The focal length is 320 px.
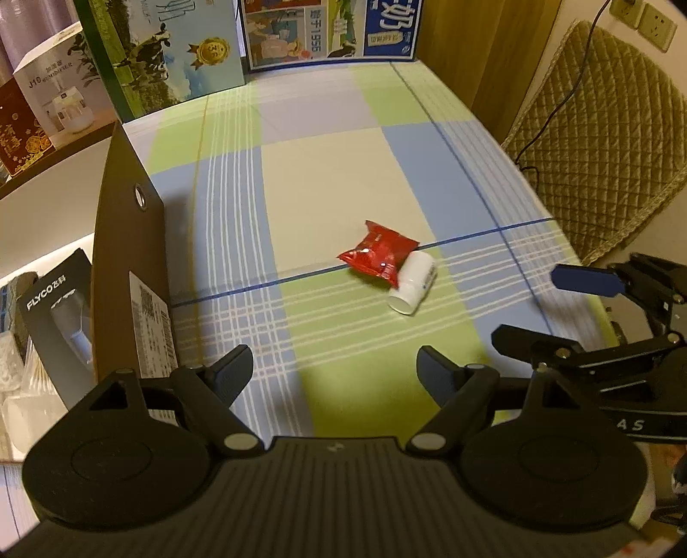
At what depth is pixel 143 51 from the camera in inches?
11.20

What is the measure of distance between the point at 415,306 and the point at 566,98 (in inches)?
27.38

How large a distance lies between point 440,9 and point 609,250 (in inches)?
25.05

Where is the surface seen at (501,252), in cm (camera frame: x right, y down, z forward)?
(15.9, -2.1, 28.2)

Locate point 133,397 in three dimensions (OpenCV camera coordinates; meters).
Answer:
(-0.055, 0.033, 0.069)

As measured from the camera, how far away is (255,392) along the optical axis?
0.220 m

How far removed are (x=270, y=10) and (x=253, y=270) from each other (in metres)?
0.375

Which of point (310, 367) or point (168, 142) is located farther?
point (168, 142)

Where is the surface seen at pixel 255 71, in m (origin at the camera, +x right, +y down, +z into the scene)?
(-0.126, -0.316, 0.417)

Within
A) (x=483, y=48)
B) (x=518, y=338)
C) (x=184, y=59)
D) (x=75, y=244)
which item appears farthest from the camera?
(x=483, y=48)

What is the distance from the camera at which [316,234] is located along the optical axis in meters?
0.284

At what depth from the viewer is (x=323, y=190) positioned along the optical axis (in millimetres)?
307

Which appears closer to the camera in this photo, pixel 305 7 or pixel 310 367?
pixel 310 367

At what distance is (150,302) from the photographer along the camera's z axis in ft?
0.641

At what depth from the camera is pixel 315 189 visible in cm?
30.8

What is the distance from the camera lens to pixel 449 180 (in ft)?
1.055

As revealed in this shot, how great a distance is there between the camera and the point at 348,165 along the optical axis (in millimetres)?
324

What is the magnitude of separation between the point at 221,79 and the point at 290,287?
339 millimetres

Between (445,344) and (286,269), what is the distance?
0.144 m

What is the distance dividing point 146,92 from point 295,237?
330 millimetres

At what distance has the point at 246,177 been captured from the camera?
12.35 inches

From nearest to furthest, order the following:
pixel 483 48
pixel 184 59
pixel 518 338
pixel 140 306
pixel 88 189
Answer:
1. pixel 518 338
2. pixel 140 306
3. pixel 88 189
4. pixel 184 59
5. pixel 483 48

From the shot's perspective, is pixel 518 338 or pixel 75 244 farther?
pixel 75 244
